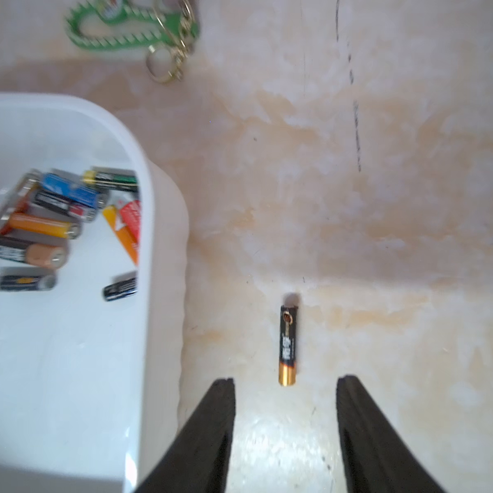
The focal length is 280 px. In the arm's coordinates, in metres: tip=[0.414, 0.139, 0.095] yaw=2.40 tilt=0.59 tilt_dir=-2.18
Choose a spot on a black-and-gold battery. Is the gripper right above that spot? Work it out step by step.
Black-and-gold battery: at (286, 310)
Going straight down, the gripper lands at: (293, 350)
Gap right in the picture ≈ -0.003 m
Gap up in the picture ≈ 0.021 m
Picture right, in the arm's axes = (cos(yaw), sin(yaw)) = (cos(2.40), sin(2.40)) = (-0.737, 0.675)
Picture up, in the arm's axes = (-sin(yaw), cos(yaw)) = (-0.675, -0.737)
Move = gap right × picture right + gap up × picture up = -0.003 × (-0.737, 0.675) + 0.021 × (-0.675, -0.737) = (-0.012, -0.018) m
Target = tip + move = (0.414, 0.139) + (-0.012, -0.018) = (0.402, 0.121) m
Length of the move = √((-0.012)² + (-0.018)²) = 0.022 m
Lined up (within 0.02 m)? 0.022 ≥ 0.02, so no
